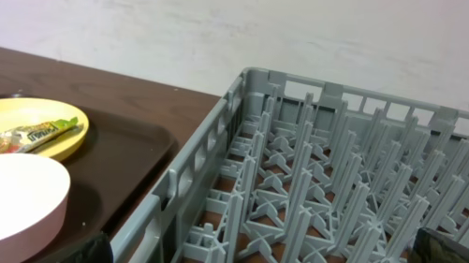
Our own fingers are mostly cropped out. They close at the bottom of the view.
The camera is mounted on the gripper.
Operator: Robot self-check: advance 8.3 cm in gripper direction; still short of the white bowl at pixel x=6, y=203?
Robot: Yes
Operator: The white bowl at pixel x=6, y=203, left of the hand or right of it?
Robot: Left, that's it.
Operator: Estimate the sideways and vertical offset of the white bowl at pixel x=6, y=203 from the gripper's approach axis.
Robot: The gripper should go 24.4 cm to the left and 10.2 cm down.
